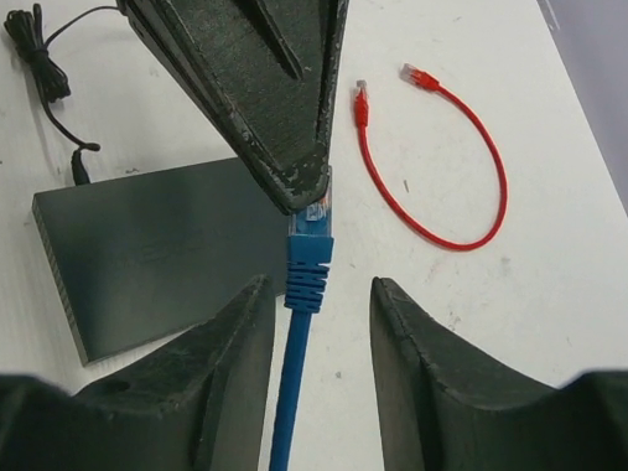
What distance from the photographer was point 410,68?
1.744 ft

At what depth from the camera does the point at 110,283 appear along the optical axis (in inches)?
12.16

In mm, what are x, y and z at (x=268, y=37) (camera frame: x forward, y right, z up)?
(139, -12, 51)

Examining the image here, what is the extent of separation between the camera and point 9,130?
1.086ft

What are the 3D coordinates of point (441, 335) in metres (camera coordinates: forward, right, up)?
(0.100, 0.024, -0.019)

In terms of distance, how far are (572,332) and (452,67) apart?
30.6cm

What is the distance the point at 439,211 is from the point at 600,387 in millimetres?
475

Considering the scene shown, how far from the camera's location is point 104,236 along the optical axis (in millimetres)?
315

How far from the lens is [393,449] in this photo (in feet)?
0.32

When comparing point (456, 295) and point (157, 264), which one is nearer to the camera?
point (157, 264)

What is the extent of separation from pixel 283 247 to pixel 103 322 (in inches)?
4.92

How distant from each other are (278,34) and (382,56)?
0.42 meters

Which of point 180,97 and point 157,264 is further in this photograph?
point 180,97

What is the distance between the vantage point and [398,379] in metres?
0.09

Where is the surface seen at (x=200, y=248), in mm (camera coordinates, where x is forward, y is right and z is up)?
(341, -71, -8)

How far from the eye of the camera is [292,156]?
14.6cm

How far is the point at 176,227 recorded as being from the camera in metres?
0.34

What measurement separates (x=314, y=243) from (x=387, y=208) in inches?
12.93

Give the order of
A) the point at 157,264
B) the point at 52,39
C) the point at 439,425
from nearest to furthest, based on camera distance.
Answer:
the point at 439,425
the point at 157,264
the point at 52,39

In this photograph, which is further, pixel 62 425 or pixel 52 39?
pixel 52 39

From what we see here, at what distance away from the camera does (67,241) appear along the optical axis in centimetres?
30.5

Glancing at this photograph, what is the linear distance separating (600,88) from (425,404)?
776 mm

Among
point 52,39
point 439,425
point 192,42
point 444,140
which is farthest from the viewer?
point 444,140
